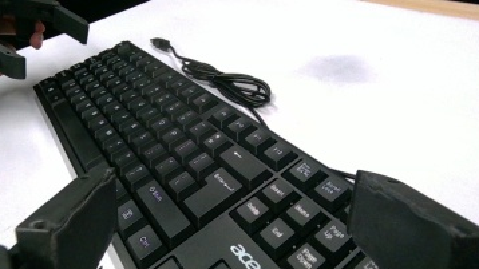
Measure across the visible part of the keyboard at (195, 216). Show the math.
Real size ≈ 12.8 cm
Edge pixels: (119, 255), (312, 157)
Apparent size = √((312 - 119)² + (255 - 157)²) = 216 px
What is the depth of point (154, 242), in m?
0.16
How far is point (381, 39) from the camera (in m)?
0.30
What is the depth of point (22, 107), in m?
0.33
